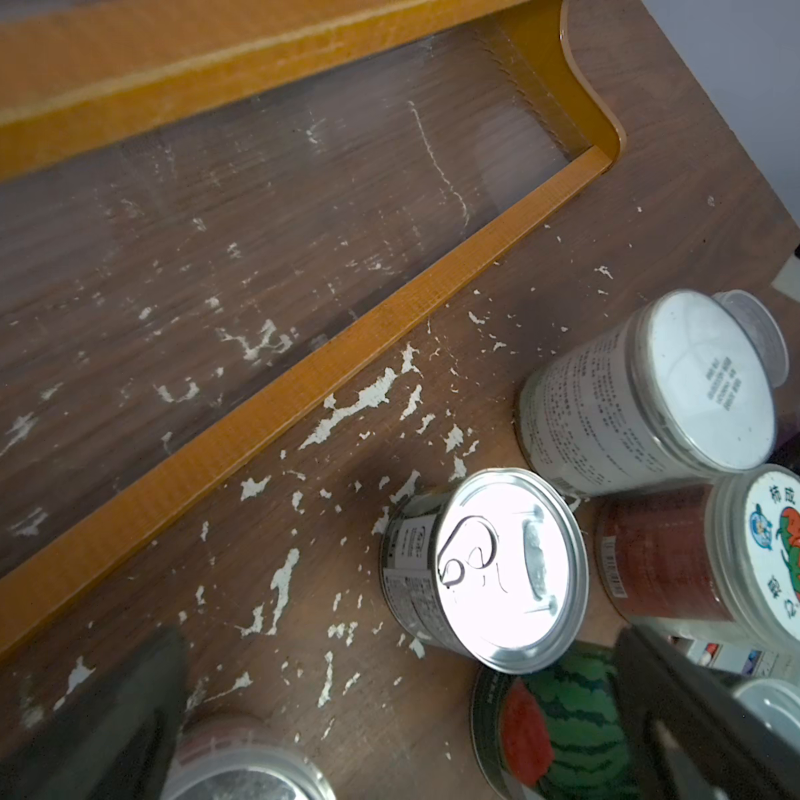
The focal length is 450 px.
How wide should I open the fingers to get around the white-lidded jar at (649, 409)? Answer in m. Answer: approx. 0.078 m
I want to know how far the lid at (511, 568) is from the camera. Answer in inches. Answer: approx. 7.2 in
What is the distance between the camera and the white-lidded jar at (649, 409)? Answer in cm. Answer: approx. 20.0 cm
